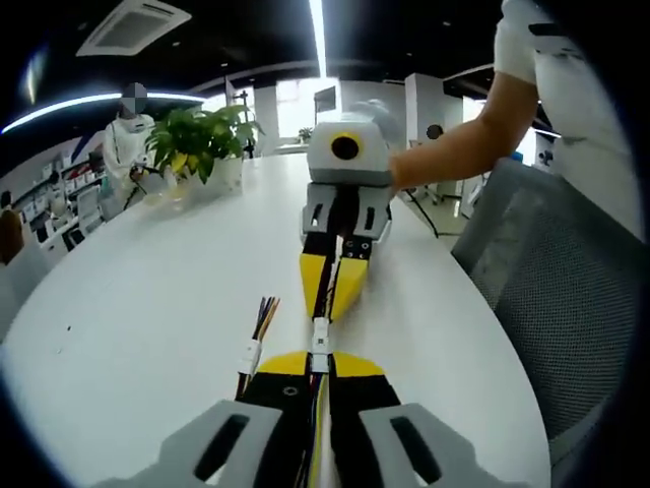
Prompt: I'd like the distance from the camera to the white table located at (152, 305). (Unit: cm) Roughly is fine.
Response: 21 cm

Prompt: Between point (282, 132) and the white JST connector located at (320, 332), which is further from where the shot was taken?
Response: Point (282, 132)

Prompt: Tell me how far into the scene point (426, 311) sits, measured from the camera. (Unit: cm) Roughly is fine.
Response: 19 cm

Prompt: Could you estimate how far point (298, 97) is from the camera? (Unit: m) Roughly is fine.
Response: 4.32 m

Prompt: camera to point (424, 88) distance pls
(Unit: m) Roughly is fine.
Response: 3.38 m

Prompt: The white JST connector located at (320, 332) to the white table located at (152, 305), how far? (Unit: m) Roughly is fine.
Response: 0.23 m

